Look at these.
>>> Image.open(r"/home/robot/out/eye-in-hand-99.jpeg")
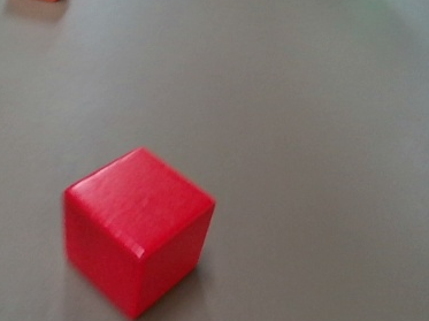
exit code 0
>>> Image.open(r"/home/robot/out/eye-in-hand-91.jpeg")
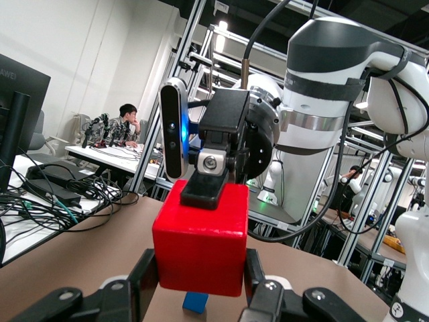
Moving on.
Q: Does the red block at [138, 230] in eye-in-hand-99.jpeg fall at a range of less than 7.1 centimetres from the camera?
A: No
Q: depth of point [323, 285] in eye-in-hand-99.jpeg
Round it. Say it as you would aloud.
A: Twenty-four centimetres
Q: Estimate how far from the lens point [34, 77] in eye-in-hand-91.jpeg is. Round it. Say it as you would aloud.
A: Ninety-one centimetres
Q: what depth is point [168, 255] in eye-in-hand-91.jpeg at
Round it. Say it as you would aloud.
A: Fourteen centimetres
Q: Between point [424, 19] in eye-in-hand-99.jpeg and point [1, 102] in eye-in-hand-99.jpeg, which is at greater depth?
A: Point [424, 19] in eye-in-hand-99.jpeg
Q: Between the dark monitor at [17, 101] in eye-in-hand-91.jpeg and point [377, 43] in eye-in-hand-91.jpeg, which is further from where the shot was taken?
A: The dark monitor at [17, 101] in eye-in-hand-91.jpeg
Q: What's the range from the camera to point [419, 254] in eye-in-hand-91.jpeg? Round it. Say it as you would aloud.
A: Seventy-two centimetres
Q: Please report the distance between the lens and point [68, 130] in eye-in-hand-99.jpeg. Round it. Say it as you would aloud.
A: Twenty-nine centimetres
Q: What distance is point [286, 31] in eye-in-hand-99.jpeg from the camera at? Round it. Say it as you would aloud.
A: Forty-nine centimetres
